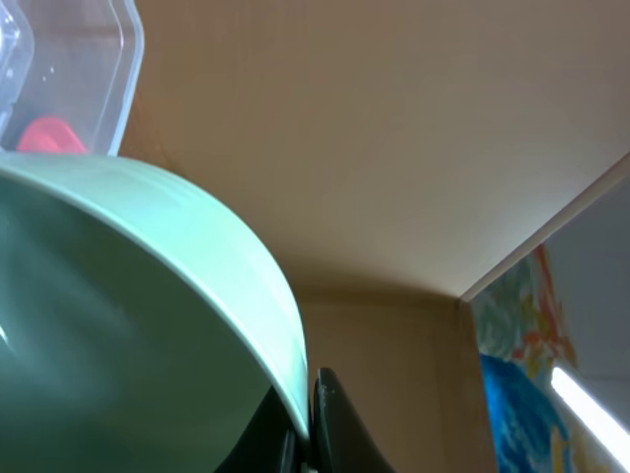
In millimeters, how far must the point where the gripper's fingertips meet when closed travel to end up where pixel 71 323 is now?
82

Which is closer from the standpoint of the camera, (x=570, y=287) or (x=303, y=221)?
(x=303, y=221)

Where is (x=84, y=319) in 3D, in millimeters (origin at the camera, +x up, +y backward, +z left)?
(-26, -130, 71)

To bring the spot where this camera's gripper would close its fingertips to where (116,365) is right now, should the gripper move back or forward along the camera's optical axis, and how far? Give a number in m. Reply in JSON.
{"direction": "forward", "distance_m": 0.038}

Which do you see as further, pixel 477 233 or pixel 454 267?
pixel 454 267

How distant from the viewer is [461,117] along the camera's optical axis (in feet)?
2.004

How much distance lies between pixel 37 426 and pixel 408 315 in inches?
47.52

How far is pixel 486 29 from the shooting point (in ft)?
1.585

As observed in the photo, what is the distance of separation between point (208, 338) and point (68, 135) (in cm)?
24.4

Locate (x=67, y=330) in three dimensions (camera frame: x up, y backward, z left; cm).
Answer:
(-2.9, -13.0, 7.6)

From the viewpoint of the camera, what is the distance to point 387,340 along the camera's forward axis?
1.240 meters

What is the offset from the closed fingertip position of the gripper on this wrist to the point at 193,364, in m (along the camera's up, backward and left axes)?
(-0.006, -0.037, 0.036)

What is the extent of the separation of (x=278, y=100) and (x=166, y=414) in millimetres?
527

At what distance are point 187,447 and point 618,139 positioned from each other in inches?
28.86

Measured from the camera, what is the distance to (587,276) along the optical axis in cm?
209.9

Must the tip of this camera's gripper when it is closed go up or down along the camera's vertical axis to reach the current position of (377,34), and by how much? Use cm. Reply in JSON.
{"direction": "up", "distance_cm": 26.9}

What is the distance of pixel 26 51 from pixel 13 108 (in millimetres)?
51

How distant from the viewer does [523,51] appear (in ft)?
1.666

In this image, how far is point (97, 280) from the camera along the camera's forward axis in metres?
0.126

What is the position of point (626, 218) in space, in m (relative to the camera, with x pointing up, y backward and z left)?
(0.081, -1.935, -1.419)

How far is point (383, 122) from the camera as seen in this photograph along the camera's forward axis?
630 millimetres

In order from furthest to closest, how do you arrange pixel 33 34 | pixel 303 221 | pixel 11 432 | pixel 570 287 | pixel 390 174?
pixel 570 287, pixel 303 221, pixel 390 174, pixel 33 34, pixel 11 432

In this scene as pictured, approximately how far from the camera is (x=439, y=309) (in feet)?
4.117

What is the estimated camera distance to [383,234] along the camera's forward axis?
93.0 centimetres

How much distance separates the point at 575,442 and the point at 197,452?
253.9 centimetres

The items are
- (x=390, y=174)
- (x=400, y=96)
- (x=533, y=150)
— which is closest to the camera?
(x=400, y=96)

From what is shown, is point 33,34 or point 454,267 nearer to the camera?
point 33,34
